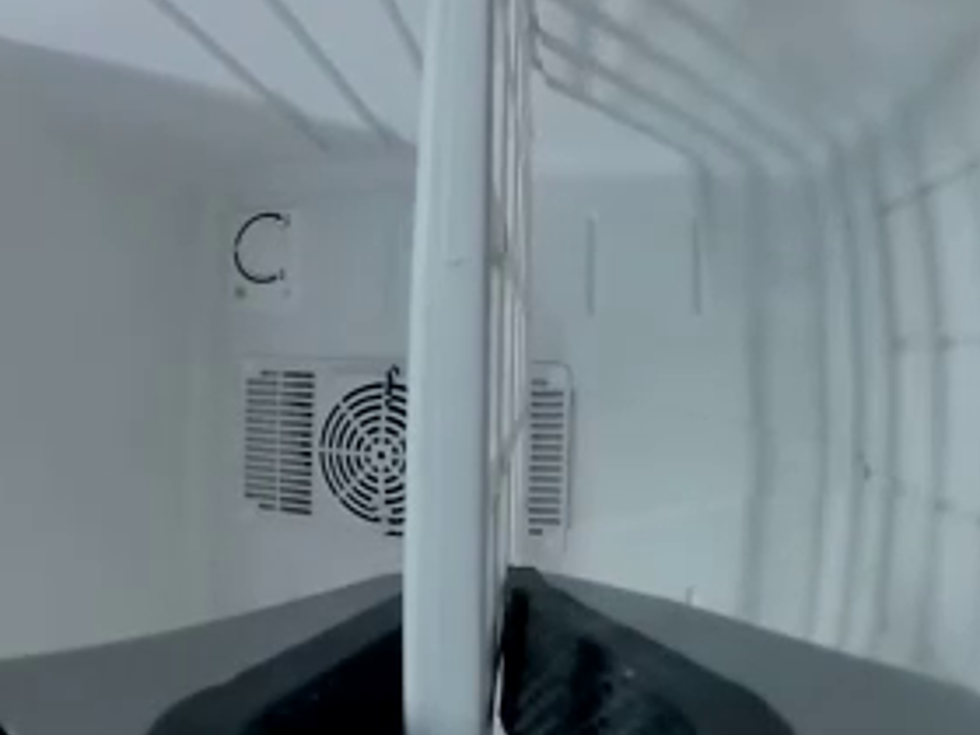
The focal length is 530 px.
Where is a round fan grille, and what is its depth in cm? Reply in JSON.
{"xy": [365, 428], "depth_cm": 28.6}
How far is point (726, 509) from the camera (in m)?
0.26
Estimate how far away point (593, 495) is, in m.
0.27
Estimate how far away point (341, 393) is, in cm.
29.1
